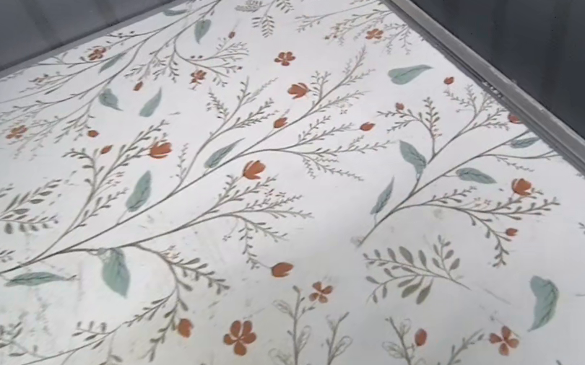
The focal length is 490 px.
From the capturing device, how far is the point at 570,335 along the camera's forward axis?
21.6cm

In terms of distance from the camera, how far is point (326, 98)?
13.68 inches

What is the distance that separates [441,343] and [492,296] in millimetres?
35

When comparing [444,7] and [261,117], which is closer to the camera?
[261,117]

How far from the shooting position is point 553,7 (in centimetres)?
30.4

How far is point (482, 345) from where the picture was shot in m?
0.224

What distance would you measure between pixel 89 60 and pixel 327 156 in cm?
24.6

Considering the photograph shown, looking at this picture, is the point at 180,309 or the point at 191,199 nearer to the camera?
the point at 180,309

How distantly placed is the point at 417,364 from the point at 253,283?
95 mm

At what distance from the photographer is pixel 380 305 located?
0.247 metres

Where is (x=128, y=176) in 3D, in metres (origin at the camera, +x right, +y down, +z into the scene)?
(-0.109, -0.005, 0.341)

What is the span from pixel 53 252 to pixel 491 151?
10.79 inches

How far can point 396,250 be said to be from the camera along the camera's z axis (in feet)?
0.862

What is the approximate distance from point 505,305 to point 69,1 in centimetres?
45.1

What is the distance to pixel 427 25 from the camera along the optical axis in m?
0.453

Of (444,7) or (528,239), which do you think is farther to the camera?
(444,7)

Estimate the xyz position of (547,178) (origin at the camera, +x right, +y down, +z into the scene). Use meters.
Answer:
(0.148, -0.002, 0.268)

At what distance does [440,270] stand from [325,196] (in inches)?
3.20

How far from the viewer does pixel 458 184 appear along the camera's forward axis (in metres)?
0.279

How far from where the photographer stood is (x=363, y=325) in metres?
0.243

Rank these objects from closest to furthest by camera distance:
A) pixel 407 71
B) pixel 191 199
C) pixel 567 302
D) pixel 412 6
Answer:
pixel 567 302
pixel 191 199
pixel 407 71
pixel 412 6

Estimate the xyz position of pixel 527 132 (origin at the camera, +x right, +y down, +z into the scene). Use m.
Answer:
(0.148, -0.030, 0.291)

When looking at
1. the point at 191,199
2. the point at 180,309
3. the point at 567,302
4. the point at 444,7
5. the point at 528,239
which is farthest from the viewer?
the point at 444,7
